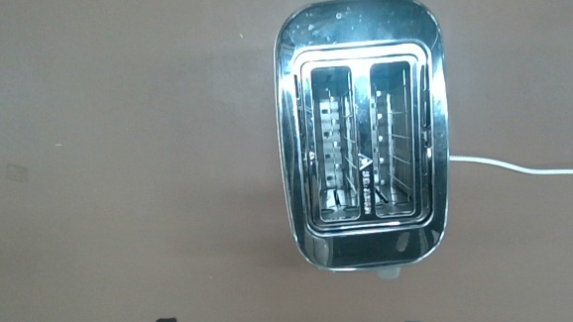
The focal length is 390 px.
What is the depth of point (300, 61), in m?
0.332
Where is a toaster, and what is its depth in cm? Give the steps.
Location: (362, 130)
Endpoints: (278, 143), (448, 131)
Span in the image = √((448 − 278)² + (143 − 131)²) = 170 px
Actual span ≈ 15.5 cm
Depth = focal length × actual span / span in the image = 390 × 15.5 / 170 = 35.6 cm
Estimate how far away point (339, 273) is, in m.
0.563
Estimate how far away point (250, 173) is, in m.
0.535
